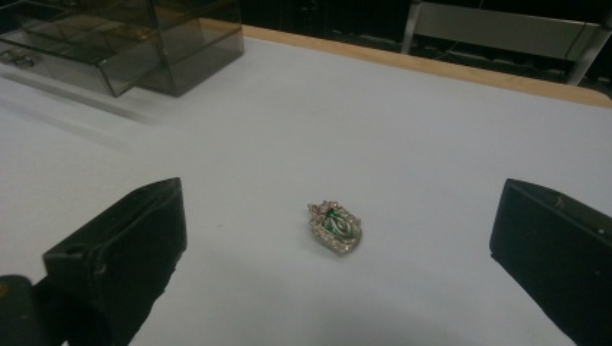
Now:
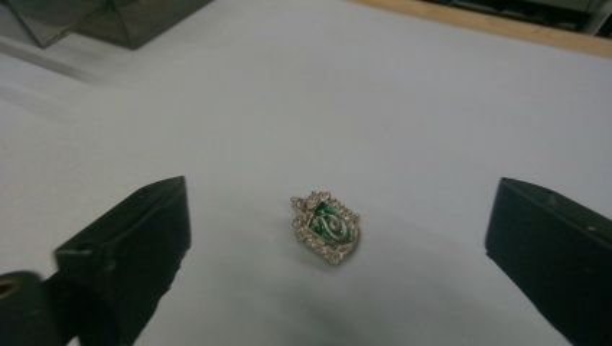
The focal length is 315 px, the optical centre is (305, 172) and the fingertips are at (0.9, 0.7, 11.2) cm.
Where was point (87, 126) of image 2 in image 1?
[144, 155]
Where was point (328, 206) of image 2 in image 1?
[336, 211]
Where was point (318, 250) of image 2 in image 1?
[329, 242]
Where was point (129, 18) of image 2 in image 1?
[176, 73]
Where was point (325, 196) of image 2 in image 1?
[333, 204]
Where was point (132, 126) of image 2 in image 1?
[179, 155]
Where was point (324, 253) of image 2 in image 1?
[333, 244]
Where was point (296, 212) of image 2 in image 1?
[312, 215]
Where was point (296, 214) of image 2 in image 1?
[312, 216]
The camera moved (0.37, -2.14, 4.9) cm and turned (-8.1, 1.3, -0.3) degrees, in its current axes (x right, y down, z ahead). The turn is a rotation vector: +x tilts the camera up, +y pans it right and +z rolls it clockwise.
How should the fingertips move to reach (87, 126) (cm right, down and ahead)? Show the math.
Match in image 1: (144, 155)
Lens distortion: small
Without the rotation = (144, 155) rotated by (8.1, -1.3, 0.3) degrees = (132, 108)
Shift in x = 132 - 87 = 45 px
Pixels from centre = 132 - 305 = -173 px
Depth = (focal length · move right - pixels from centre · move ahead) / shift = (315 · 0.37 - (-173) · 4.9) / 45 = (116.55 - (-847.7)) / 45 = 964.25 / 45 = 21.4 cm
Right of the camera ≈ -15.0 cm
Down from the camera ≈ -3.2 cm
From the fingertips = (right, down, depth) - fingertips = (-15.0, -3.2, 21.4) - (0.9, 0.7, 11.2) = (-15.9, -3.9, 10.2) cm
If I closed now, would that point be between the fingertips? no
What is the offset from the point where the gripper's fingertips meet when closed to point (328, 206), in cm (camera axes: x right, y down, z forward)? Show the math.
Match in image 1: (336, 211)
Lens distortion: small
Without the rotation = (336, 211) rotated by (8.1, -1.3, 0.3) degrees = (328, 166)
Shift in y = 166 - 206 = -40 px
Pixels from centre = 166 - 172 = -6 px
Depth = (focal length · move down - pixels from centre · move ahead) / shift = (315 · (-2.14) - (-6) · 4.9) / (-40) = (-674.1 - (-29.4)) / (-40) = -644.7 / (-40) = 16.1 cm
Right of the camera = (x - centre x) · depth / focal length = (328 - 305) · 16.1 / 315 = 1.2 cm
Down from the camera = (y - centre y) · depth / focal length = (206 - 172) · 16.1 / 315 = 1.7 cm
From the fingertips = (right, down, depth) - fingertips = (1.2, 1.7, 16.1) - (0.9, 0.7, 11.2) = (0.3, 1.0, 4.9) cm
If I closed now, would that point be between the fingertips? no
